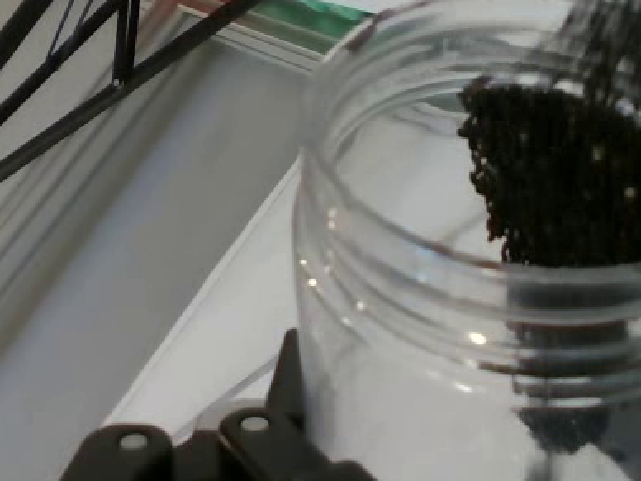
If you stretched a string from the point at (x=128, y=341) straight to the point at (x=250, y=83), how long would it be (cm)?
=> 30.5
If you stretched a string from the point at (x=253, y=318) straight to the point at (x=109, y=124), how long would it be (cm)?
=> 35.3
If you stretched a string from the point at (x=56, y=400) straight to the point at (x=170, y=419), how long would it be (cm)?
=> 17.1
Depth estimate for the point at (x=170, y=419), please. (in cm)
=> 87.6
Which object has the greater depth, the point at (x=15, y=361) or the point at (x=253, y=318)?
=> point at (x=15, y=361)
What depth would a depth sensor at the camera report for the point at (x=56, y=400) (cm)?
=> 98.7
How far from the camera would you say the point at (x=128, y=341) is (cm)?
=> 96.7
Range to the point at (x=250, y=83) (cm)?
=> 106.4
